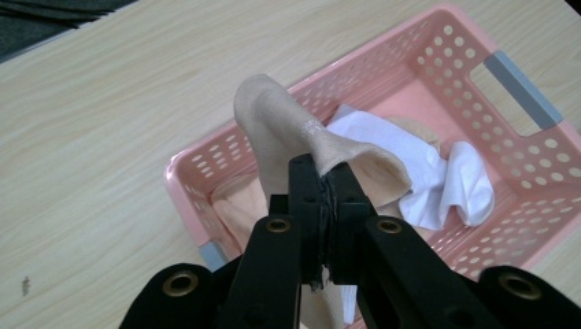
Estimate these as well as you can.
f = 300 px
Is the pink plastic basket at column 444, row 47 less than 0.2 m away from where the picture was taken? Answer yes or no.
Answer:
no
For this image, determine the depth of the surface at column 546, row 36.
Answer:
0.381 m
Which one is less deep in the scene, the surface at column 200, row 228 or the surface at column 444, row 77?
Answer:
the surface at column 200, row 228
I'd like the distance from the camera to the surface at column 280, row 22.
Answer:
0.351 m
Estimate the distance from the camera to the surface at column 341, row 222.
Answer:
0.081 m
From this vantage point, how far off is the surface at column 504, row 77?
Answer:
0.265 m
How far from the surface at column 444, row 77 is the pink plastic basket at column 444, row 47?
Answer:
0.031 m
